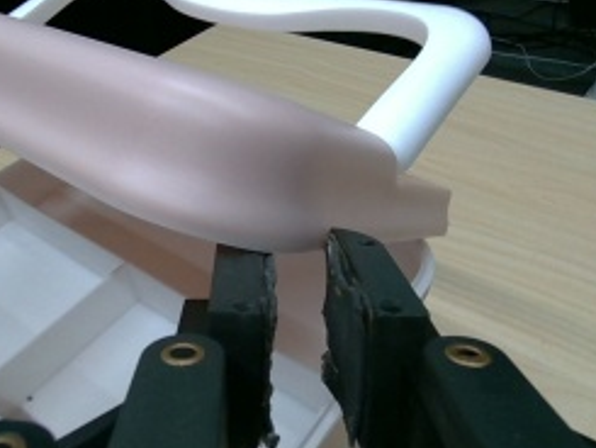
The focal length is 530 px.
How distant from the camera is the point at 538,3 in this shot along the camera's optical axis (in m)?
2.07

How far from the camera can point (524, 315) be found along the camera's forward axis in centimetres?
34.7

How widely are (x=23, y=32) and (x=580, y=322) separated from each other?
343 mm

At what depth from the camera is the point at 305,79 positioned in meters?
0.60

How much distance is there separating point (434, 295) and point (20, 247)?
25.6 cm

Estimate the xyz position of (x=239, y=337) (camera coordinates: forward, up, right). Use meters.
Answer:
(0.075, -0.016, -0.008)

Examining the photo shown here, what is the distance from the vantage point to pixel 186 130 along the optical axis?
92 mm

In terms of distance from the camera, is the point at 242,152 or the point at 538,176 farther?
the point at 538,176

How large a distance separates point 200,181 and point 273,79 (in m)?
0.53

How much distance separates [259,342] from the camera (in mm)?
75

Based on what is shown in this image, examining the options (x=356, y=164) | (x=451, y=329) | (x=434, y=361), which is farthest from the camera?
(x=451, y=329)

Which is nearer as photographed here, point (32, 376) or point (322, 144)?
point (322, 144)

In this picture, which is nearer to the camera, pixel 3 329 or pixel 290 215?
pixel 290 215

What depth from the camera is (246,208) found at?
94 millimetres

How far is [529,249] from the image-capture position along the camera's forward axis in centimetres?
39.0

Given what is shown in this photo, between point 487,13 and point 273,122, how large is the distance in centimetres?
235.7

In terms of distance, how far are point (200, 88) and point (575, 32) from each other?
2206mm

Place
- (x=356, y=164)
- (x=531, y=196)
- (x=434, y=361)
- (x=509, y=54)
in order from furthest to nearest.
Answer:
(x=509, y=54)
(x=531, y=196)
(x=356, y=164)
(x=434, y=361)

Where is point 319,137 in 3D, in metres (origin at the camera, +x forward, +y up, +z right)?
(0.098, 0.016, 0.004)

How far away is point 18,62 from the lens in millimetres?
119

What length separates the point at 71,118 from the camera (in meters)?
0.11

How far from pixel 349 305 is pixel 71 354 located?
17.9 centimetres

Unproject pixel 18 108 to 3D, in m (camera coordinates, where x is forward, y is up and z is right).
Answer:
(0.123, 0.028, -0.068)
